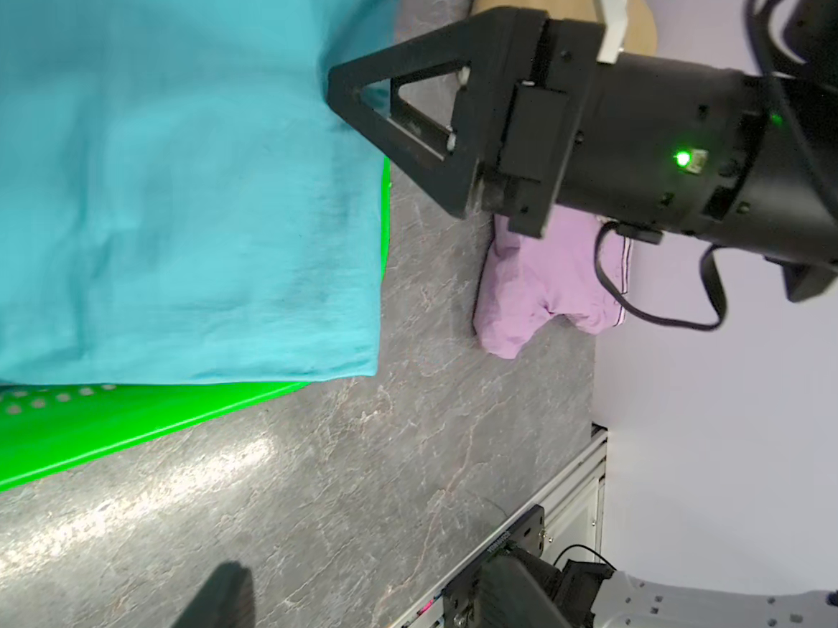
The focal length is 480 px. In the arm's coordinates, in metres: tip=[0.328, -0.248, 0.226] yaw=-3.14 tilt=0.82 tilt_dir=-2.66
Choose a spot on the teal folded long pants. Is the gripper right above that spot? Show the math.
Teal folded long pants: pixel (1, 148)
Where the gripper would land: (142, 429)
Offset right in the picture: about -0.034 m
Offset up in the picture: about 0.091 m
Picture right, in the arm's axes = (cos(yaw), sin(yaw)) = (cos(-3.14), sin(-3.14)) = (-1.000, -0.002)
Picture up, in the arm's axes = (-sin(yaw), cos(yaw)) = (0.002, -1.000)
Move = offset right * picture right + offset up * picture up = -0.034 * (-1.000, -0.002) + 0.091 * (0.002, -1.000) = (0.034, -0.091) m
Goal = tip + move = (0.328, -0.248) + (0.034, -0.091) = (0.362, -0.339) m
Distance to move = sqrt(0.034^2 + (-0.091)^2) = 0.097 m
Lined up (within 0.02 m)? 0.097 >= 0.02, so no
